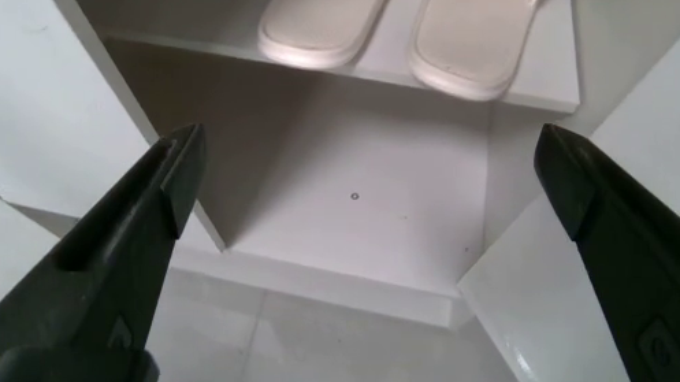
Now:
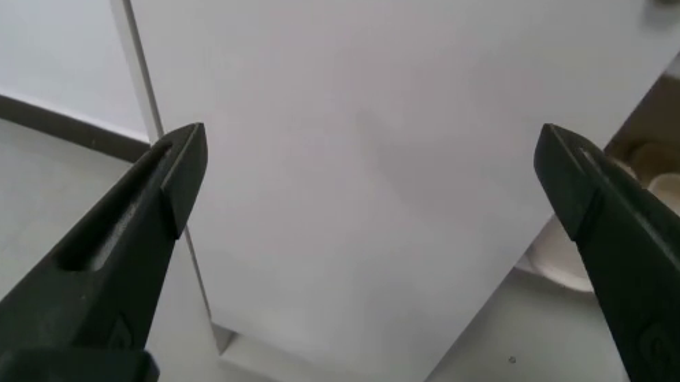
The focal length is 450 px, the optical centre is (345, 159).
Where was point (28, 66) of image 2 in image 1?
out of view
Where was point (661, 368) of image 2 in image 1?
on the gripper
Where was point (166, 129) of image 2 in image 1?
out of view
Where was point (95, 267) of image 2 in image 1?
on the gripper
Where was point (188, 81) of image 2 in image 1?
out of view
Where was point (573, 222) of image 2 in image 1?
on the gripper
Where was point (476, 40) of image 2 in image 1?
out of view
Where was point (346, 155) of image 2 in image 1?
out of view
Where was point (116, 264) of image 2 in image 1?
on the gripper
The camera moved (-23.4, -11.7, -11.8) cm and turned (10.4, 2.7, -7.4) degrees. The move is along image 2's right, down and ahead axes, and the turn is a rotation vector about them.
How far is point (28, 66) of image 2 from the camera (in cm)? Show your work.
Same point in image 1: out of view, so can't triangulate
Depth ≈ 78.1 cm
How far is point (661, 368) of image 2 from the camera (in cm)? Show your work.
Same point in image 1: it moves with the camera, so can't triangulate
Depth ≈ 7.8 cm
